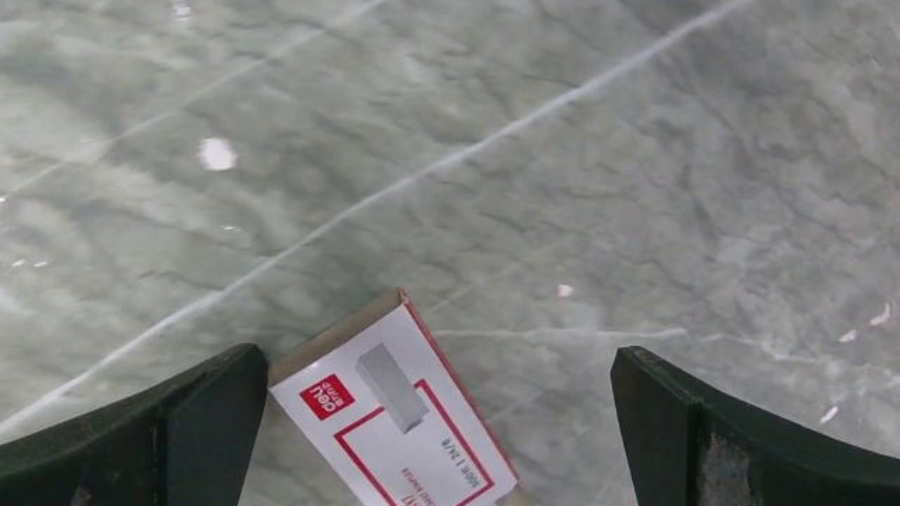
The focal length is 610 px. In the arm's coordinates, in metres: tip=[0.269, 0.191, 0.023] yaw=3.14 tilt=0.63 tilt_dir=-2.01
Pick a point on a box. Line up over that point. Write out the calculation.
Box: pixel (368, 391)
Going straight down, the gripper lands at: (436, 360)
Offset right in the picture ≈ -0.018 m
Offset up in the picture ≈ -0.004 m
Picture right, in the arm's axes = (cos(yaw), sin(yaw)) = (cos(3.14), sin(3.14)) = (-1.000, 0.002)
Picture up, in the arm's axes = (-sin(yaw), cos(yaw)) = (-0.002, -1.000)
Move = offset right · picture right + offset up · picture up = -0.018 · (-1.000, 0.002) + (-0.004) · (-0.002, -1.000) = (0.018, 0.004) m
Target = tip + move = (0.269, 0.191) + (0.018, 0.004) = (0.287, 0.195) m
Length of the move = √(0.018² + 0.004²) = 0.018 m
Lined up before the move (within 0.02 m)? 0.018 < 0.02, so yes
